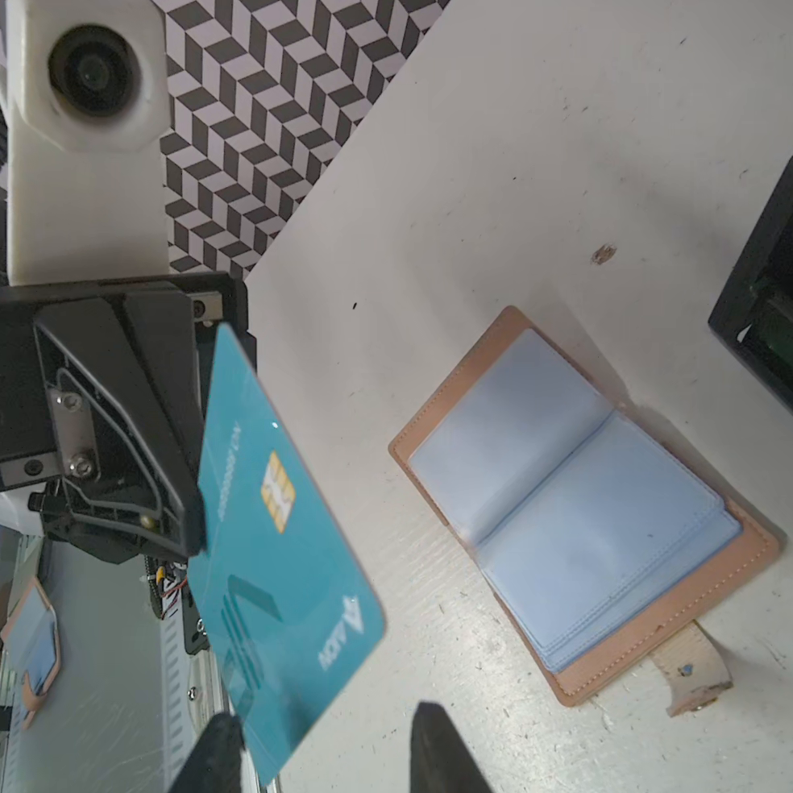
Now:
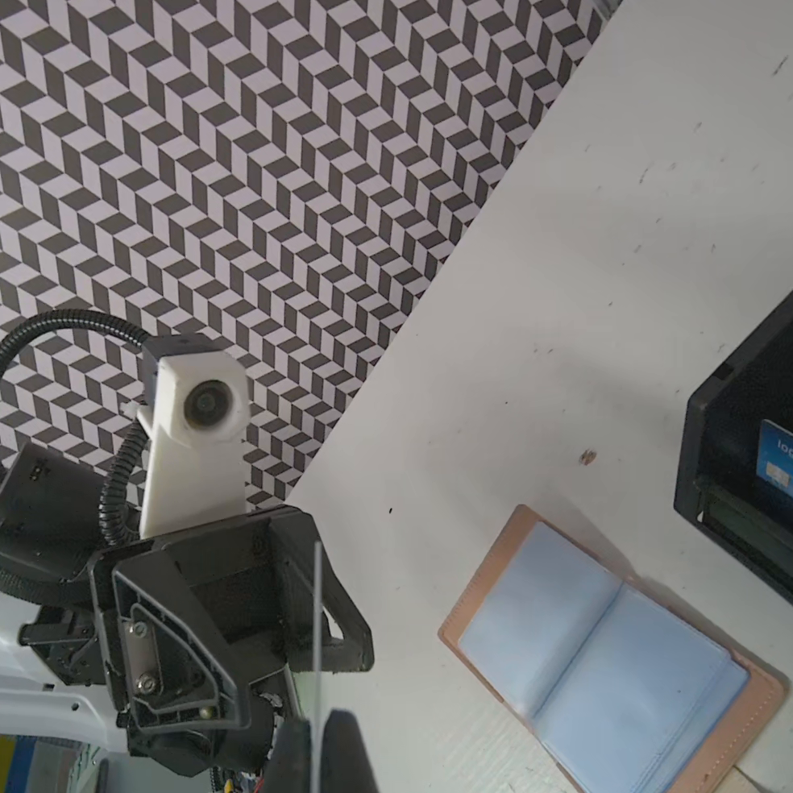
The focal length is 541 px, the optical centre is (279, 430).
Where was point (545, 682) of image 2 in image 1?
[498, 510]
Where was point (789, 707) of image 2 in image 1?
[778, 567]
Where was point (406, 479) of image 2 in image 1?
[378, 269]
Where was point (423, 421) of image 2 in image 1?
[409, 198]
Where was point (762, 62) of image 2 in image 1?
out of view
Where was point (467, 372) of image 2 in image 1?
[475, 137]
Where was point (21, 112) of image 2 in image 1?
out of view
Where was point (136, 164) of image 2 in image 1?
out of view
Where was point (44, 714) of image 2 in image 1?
out of view
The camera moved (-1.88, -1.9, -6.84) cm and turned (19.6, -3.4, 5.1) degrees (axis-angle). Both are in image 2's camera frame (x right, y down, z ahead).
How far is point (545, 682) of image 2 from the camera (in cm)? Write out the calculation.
Same point in image 1: (498, 510)
Lens distortion: small, but non-square pixels can throw off triangulation
Depth by eye ~ 31.3 cm
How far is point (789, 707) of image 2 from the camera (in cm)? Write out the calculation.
Same point in image 1: (778, 567)
Lens distortion: small, but non-square pixels can throw off triangulation
Depth by eye ~ 22.7 cm
